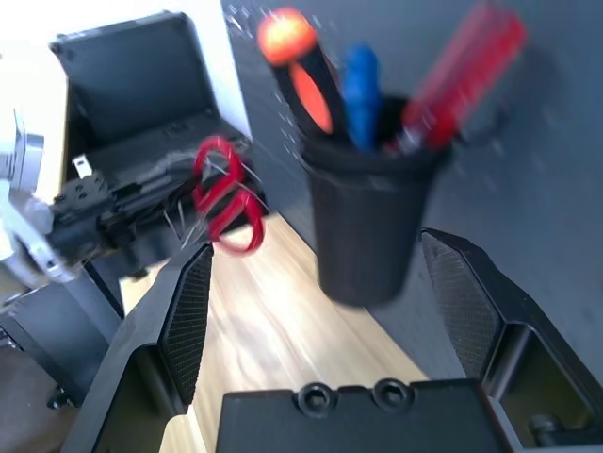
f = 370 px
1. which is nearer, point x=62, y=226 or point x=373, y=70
point x=373, y=70
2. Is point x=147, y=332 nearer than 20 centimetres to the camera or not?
yes
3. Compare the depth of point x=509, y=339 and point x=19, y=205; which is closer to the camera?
point x=509, y=339
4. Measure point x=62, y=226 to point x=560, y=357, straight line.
approx. 30.1 centimetres
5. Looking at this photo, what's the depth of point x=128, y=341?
approx. 8.2 centimetres
